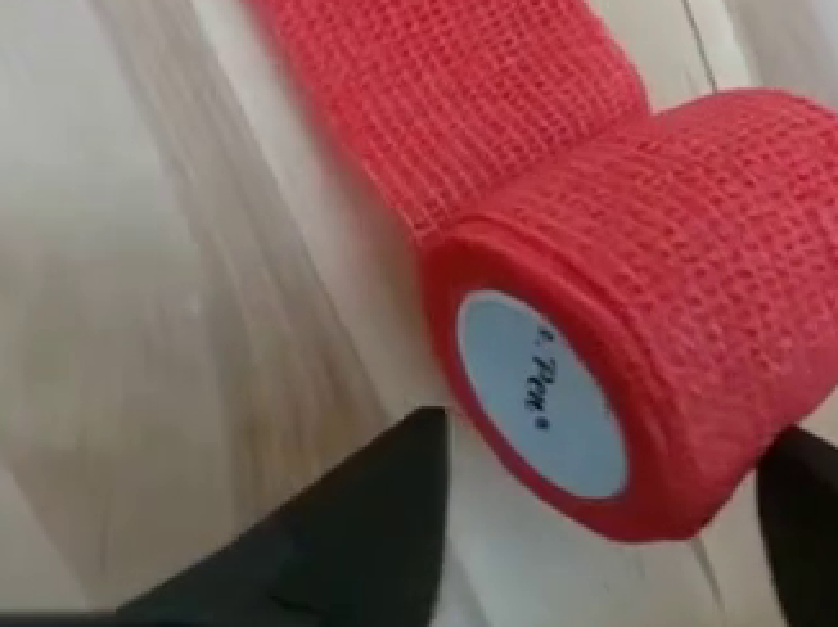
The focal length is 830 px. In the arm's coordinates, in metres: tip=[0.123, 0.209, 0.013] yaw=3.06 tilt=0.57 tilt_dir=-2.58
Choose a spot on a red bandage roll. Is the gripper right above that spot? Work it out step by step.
Red bandage roll: at (667, 253)
Where the gripper would land: (611, 447)
Error right in the image: about -0.007 m, ignoring height (the point only appears right of the landing spot because of the viewpoint)
Error up in the image: about 0.025 m
Image right, in the arm's axes = (cos(yaw), sin(yaw)) = (cos(3.06), sin(3.06)) = (-0.997, 0.082)
Image up, in the arm's axes = (-sin(yaw), cos(yaw)) = (-0.082, -0.997)
Move = error right * image right + error up * image up = -0.007 * (-0.997, 0.082) + 0.025 * (-0.082, -0.997) = (0.005, -0.025) m
New position = tip + move = (0.123, 0.209) + (0.005, -0.025) = (0.128, 0.184) m
Distance to move = sqrt(0.005^2 + (-0.025)^2) = 0.025 m
Lined up (within 0.02 m)? 0.025 >= 0.02, so no
